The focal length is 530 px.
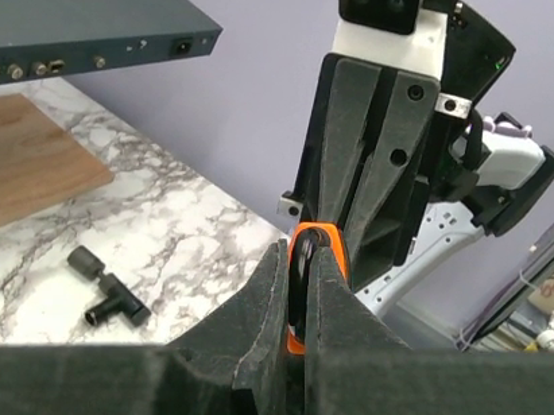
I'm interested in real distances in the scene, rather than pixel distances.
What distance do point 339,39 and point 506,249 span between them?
0.705 metres

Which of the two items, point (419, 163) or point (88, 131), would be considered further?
point (88, 131)

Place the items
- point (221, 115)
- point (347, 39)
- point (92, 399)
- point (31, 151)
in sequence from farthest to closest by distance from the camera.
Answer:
point (221, 115) > point (31, 151) > point (347, 39) > point (92, 399)

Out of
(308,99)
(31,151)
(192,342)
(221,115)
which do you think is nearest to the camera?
(192,342)

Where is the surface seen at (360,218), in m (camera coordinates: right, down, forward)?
(0.037, 0.005, 0.231)

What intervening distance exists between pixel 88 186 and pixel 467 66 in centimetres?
64.2

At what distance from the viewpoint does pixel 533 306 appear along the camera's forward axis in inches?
44.12

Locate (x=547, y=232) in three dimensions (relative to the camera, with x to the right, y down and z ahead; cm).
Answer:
(43.7, 4.0, 81.3)

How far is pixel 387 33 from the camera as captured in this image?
266 millimetres

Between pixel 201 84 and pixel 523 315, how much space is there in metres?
0.802

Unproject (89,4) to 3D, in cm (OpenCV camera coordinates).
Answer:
(-19.9, -21.7, 57.6)

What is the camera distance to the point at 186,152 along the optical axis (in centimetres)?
101.6

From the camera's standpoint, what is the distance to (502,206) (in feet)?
1.889

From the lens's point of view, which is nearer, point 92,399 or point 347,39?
point 92,399

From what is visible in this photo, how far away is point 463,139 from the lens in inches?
15.22

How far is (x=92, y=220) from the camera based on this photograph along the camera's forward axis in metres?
0.787

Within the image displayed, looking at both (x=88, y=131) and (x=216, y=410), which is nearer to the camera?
(x=216, y=410)

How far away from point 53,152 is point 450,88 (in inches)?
26.70

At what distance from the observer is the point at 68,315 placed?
659 mm

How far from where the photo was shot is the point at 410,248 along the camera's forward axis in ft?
0.928

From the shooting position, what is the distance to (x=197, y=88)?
948 millimetres

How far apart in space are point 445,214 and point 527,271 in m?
0.329

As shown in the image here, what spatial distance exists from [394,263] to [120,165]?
70.4 centimetres
